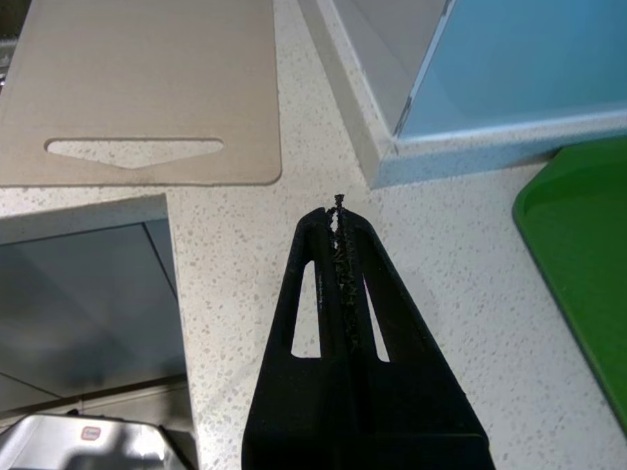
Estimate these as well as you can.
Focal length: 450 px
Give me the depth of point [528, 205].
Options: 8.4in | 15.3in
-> 15.3in
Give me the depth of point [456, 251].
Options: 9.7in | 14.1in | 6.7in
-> 14.1in
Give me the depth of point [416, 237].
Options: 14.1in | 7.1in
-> 14.1in
